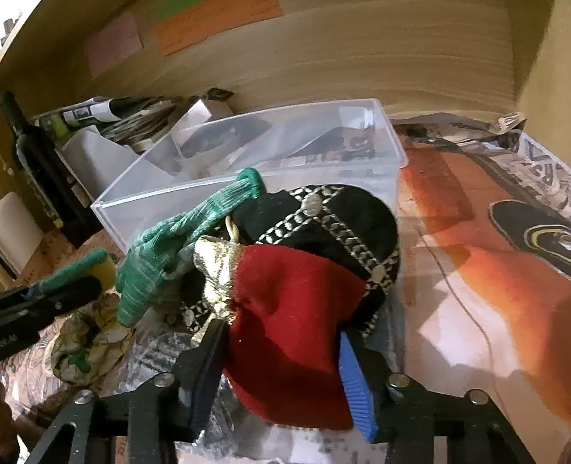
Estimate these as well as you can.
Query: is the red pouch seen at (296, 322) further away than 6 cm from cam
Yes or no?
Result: Yes
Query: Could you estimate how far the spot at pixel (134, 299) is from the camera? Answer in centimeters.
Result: 12.8 cm
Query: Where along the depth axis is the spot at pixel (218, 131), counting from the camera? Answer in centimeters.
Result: 31.9 cm
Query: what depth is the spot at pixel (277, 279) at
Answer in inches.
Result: 4.2 in
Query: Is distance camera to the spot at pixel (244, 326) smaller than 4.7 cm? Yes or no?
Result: No
